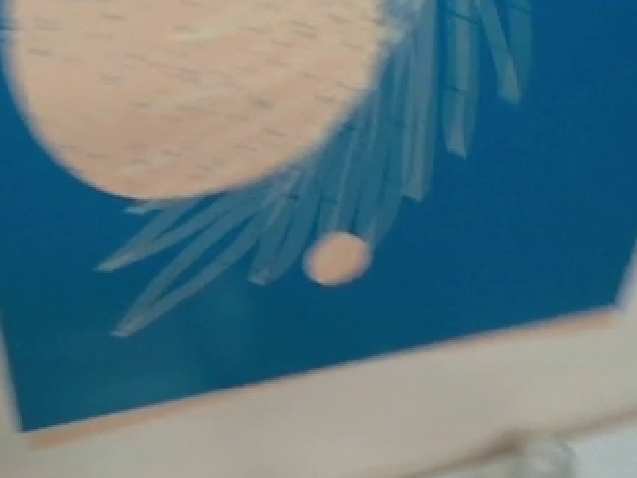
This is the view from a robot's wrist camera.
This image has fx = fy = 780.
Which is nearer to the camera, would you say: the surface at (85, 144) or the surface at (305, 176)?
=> the surface at (85, 144)
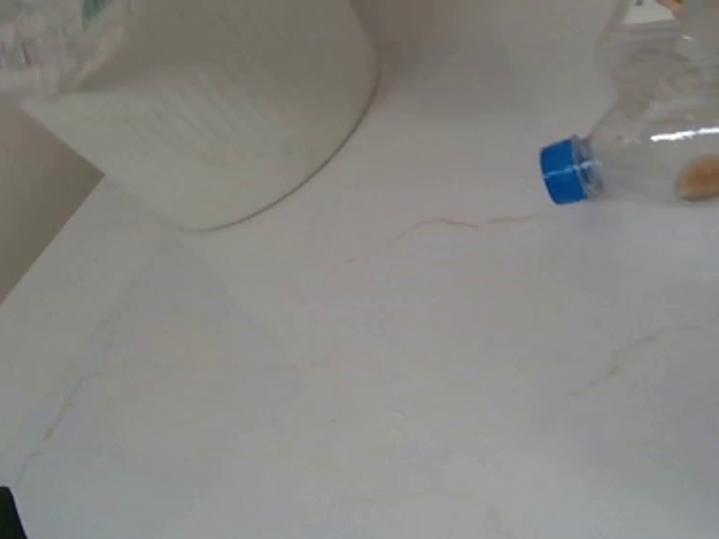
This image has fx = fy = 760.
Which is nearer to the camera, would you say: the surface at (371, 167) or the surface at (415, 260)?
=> the surface at (415, 260)
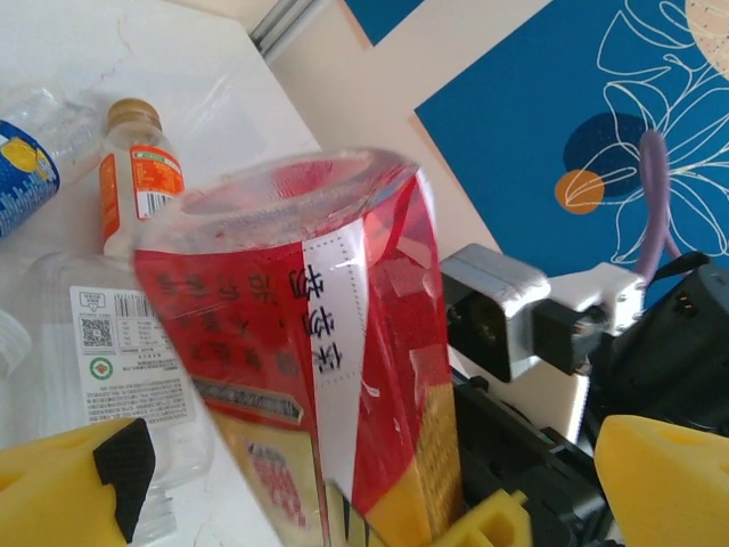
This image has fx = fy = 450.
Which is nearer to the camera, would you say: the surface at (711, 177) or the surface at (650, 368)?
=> the surface at (650, 368)
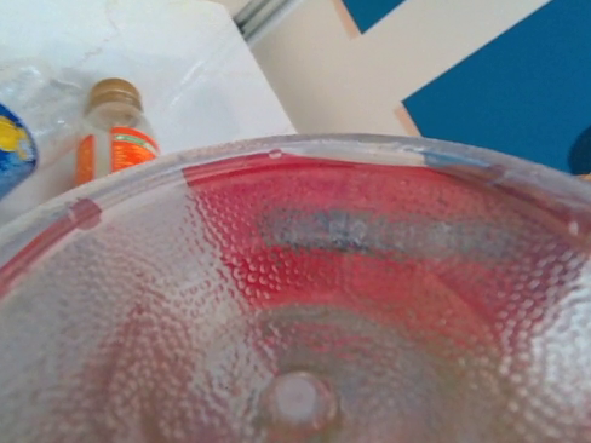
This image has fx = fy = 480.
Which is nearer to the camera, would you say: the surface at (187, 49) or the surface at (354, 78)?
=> the surface at (187, 49)
